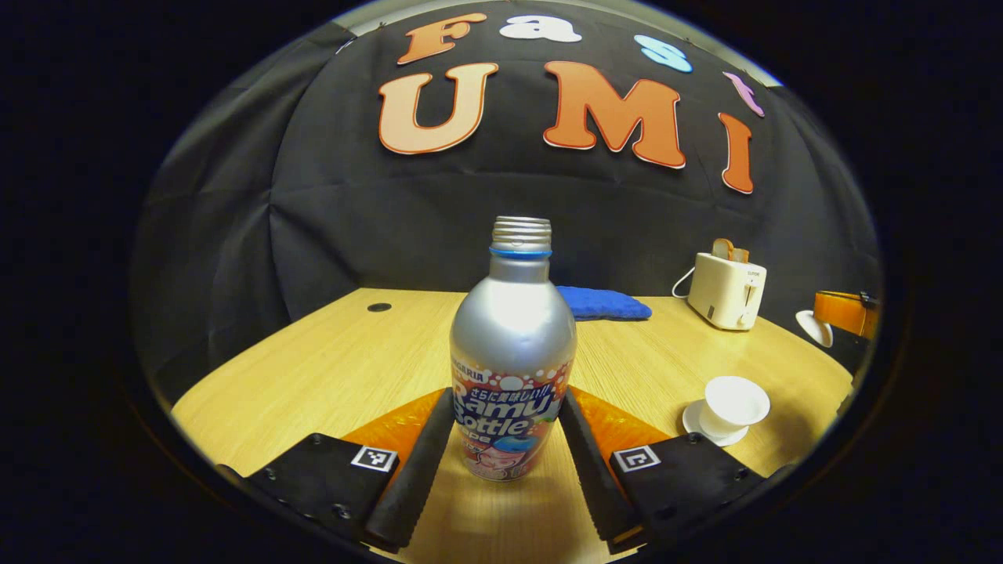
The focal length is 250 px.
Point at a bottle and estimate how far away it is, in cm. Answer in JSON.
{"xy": [513, 339], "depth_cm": 8.9}
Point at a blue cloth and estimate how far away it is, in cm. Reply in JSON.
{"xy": [597, 304], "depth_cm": 46.1}
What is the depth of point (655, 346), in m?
0.337
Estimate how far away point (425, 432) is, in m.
0.089
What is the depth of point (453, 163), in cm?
45.3
